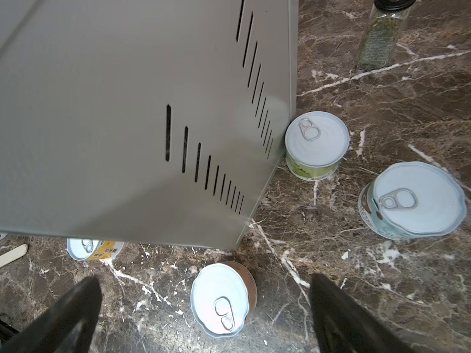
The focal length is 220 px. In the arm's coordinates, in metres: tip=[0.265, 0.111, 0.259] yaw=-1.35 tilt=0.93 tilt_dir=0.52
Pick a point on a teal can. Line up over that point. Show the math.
Teal can: at (413, 199)
Spot straight below the gripper: (267, 269)
Offset right in the picture ≈ 0.163 m
Offset up in the picture ≈ 0.064 m
Picture right, in the arm's axes = (cos(yaw), sin(yaw)) = (cos(-1.35), sin(-1.35)) = (0.219, -0.976)
Picture up, in the arm's axes = (-sin(yaw), cos(yaw)) = (0.976, 0.219)
Move = offset right × picture right + offset up × picture up = 0.163 × (0.219, -0.976) + 0.064 × (0.976, 0.219) = (0.098, -0.145) m
New position = tip + move = (0.265, 0.111) + (0.098, -0.145) = (0.363, -0.034) m
Length of the move = √(0.098² + (-0.145)²) = 0.175 m
Lined up before moving (within 0.02 m)? 0.175 ≥ 0.02, so no
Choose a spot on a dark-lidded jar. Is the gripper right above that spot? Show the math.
Dark-lidded jar: at (391, 15)
Spot straight below the gripper: (267, 269)
Offset right in the picture ≈ 0.194 m
Offset up in the picture ≈ 0.274 m
Picture right, in the arm's axes = (cos(yaw), sin(yaw)) = (cos(-1.35), sin(-1.35)) = (0.219, -0.976)
Picture up, in the arm's axes = (-sin(yaw), cos(yaw)) = (0.976, 0.219)
Move = offset right × picture right + offset up × picture up = 0.194 × (0.219, -0.976) + 0.274 × (0.976, 0.219) = (0.310, -0.129) m
New position = tip + move = (0.265, 0.111) + (0.310, -0.129) = (0.575, -0.018) m
Length of the move = √(0.310² + (-0.129)²) = 0.336 m
Lined up (within 0.02 m)? 0.336 ≥ 0.02, so no
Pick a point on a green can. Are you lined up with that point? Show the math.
Green can: at (316, 145)
Spot straight below the gripper: (267, 269)
Offset right in the picture ≈ 0.084 m
Offset up in the picture ≈ 0.138 m
Picture right, in the arm's axes = (cos(yaw), sin(yaw)) = (cos(-1.35), sin(-1.35)) = (0.219, -0.976)
Picture up, in the arm's axes = (-sin(yaw), cos(yaw)) = (0.976, 0.219)
Move = offset right × picture right + offset up × picture up = 0.084 × (0.219, -0.976) + 0.138 × (0.976, 0.219) = (0.153, -0.052) m
New position = tip + move = (0.265, 0.111) + (0.153, -0.052) = (0.418, 0.059) m
Length of the move = √(0.153² + (-0.052)²) = 0.162 m
Lined up (within 0.02 m)? 0.162 ≥ 0.02, so no
